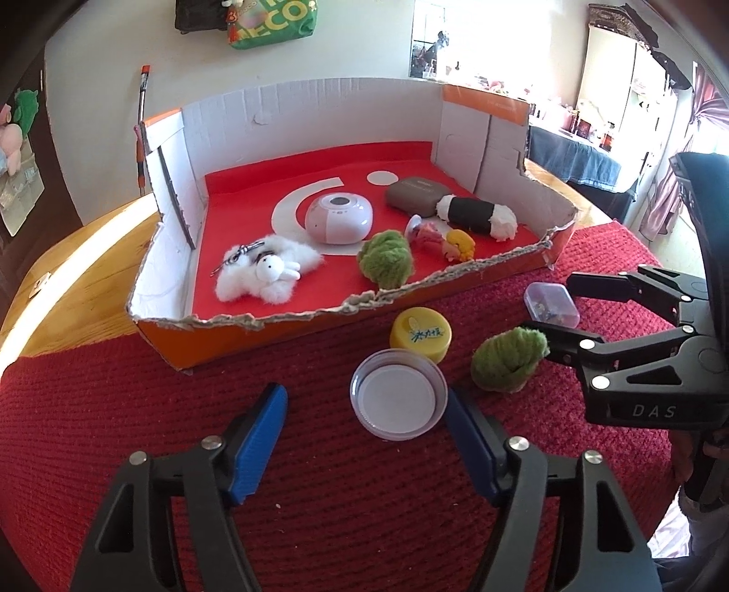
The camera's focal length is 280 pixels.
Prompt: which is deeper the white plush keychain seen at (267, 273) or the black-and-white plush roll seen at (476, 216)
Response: the black-and-white plush roll

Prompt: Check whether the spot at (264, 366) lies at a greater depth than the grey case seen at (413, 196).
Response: no

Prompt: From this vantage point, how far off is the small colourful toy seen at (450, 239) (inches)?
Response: 6.6 inches

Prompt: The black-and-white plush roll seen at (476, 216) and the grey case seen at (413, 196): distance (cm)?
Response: 5.7 centimeters

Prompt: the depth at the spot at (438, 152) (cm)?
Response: 28.9 centimeters

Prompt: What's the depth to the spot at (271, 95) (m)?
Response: 0.197 meters

